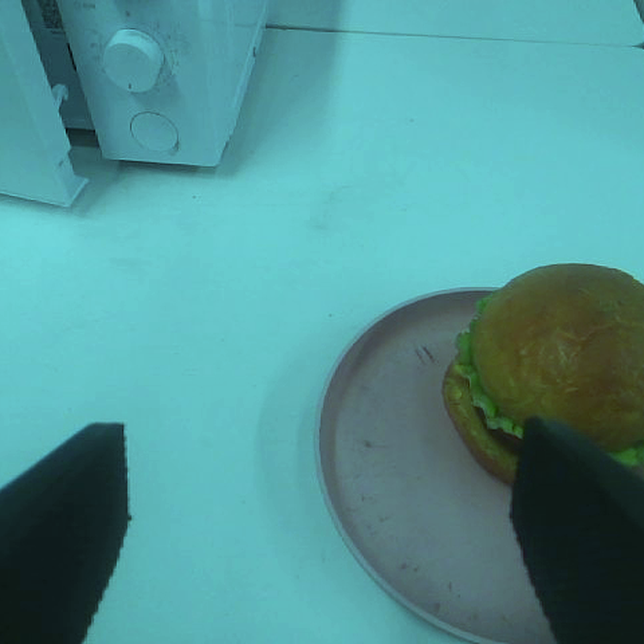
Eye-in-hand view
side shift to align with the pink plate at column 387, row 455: right by 4.2 cm
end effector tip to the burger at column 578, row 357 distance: 22.5 cm
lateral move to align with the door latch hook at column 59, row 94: left by 17.7 cm
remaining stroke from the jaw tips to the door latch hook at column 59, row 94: 40.3 cm
